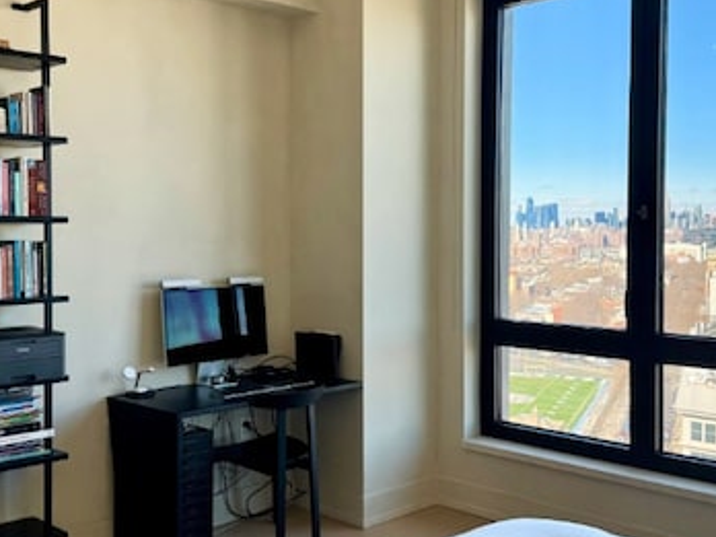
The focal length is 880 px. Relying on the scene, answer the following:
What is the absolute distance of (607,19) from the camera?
3972mm

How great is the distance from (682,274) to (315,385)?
1.64 meters

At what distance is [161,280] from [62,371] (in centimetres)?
76

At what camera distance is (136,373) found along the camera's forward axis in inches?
152

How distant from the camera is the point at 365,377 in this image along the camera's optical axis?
4.15 metres

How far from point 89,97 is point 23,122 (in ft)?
1.48

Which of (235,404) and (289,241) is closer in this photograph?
(235,404)

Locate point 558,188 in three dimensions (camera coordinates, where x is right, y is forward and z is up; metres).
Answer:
(0.94, 4.18, 0.38)

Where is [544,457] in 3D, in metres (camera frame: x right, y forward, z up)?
(0.85, 4.07, -0.87)

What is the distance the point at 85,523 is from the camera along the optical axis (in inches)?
146

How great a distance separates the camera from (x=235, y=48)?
166 inches

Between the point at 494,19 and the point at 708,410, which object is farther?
the point at 494,19

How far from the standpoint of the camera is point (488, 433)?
4.45m

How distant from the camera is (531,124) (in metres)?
4.28

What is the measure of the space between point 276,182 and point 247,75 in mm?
546

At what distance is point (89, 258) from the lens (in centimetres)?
371

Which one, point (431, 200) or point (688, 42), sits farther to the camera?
point (431, 200)

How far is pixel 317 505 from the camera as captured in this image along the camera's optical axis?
3833 mm

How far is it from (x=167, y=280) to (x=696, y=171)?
7.66ft

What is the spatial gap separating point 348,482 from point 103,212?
170 centimetres

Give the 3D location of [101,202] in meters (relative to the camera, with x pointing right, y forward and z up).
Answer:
(-1.10, 3.74, 0.28)
